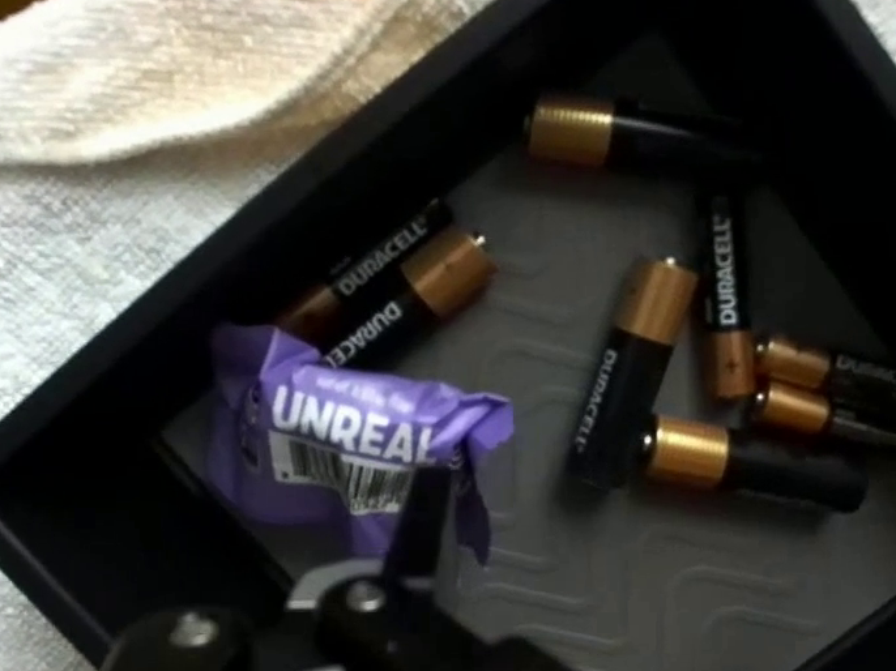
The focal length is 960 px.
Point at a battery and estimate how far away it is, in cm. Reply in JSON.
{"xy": [653, 304], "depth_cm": 19.5}
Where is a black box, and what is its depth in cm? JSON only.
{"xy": [96, 524], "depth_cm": 18.1}
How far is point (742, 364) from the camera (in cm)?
20.2
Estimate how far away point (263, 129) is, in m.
0.19
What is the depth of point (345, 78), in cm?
18.7
